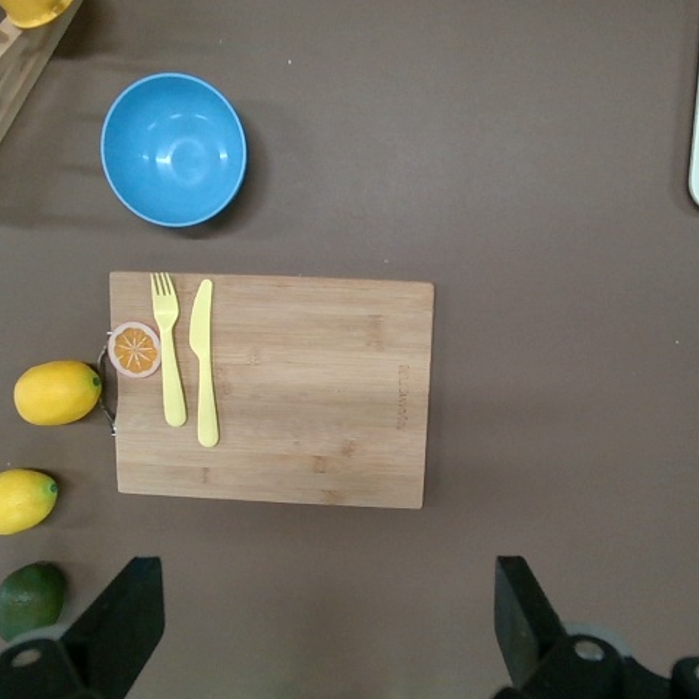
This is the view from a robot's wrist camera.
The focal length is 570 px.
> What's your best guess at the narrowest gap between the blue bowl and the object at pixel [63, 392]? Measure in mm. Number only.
158
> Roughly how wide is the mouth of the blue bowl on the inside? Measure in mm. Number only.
123
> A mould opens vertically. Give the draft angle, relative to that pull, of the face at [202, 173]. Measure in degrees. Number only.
83
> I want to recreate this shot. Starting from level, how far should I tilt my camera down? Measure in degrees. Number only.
81
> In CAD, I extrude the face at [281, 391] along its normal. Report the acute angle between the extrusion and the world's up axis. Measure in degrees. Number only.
1
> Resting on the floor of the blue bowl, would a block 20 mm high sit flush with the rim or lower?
Yes.
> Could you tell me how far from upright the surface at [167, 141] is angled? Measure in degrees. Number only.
70
